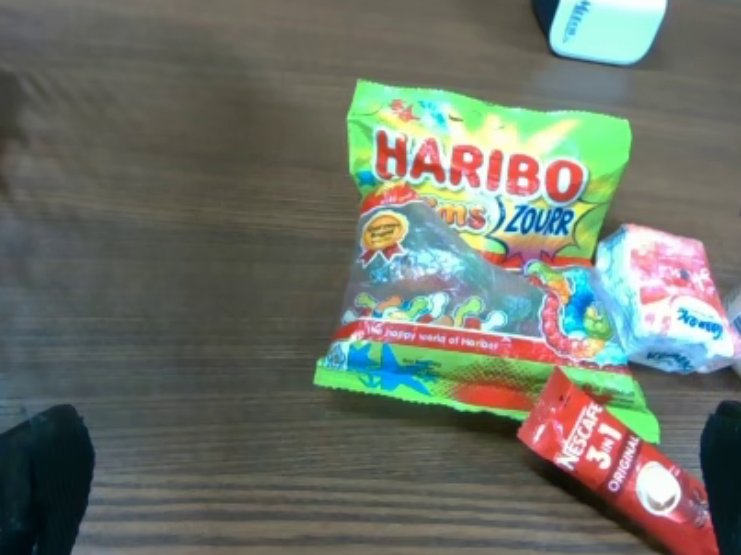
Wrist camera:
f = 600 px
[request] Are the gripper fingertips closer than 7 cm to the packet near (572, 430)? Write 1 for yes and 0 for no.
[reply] 0
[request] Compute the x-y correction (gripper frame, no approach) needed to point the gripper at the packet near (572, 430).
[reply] right by 6.6 cm; down by 9.8 cm
